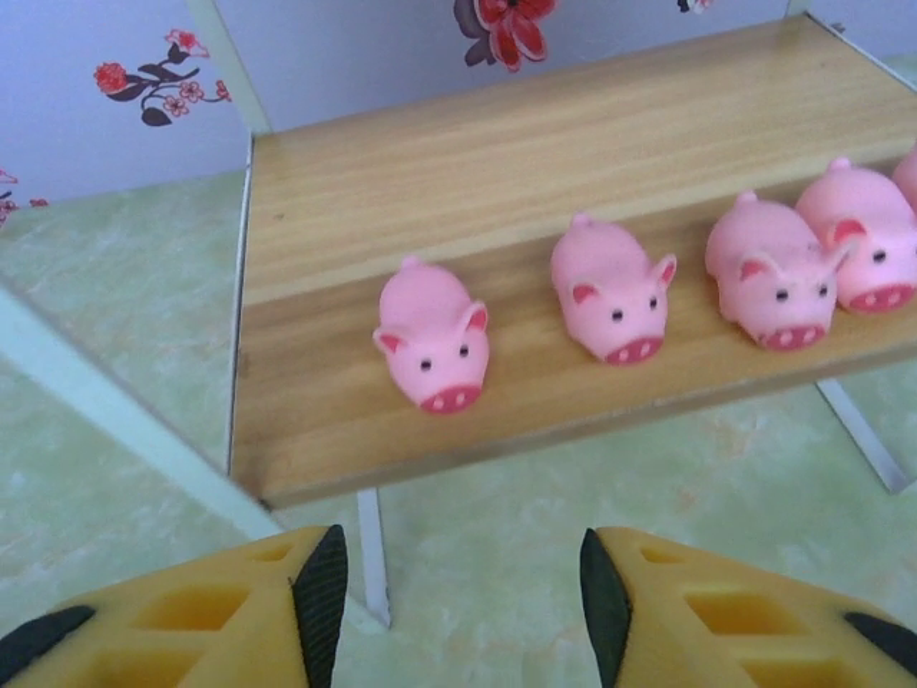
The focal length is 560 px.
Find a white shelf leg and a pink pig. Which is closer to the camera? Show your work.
White shelf leg: pixel (893, 476), depth ≈ 29.8 cm
Pink pig: pixel (431, 336), depth ≈ 15.8 cm
Depths: 15.8 < 29.8
Answer: pink pig
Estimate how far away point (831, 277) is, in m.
0.16
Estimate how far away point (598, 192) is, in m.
0.22
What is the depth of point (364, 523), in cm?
31.9
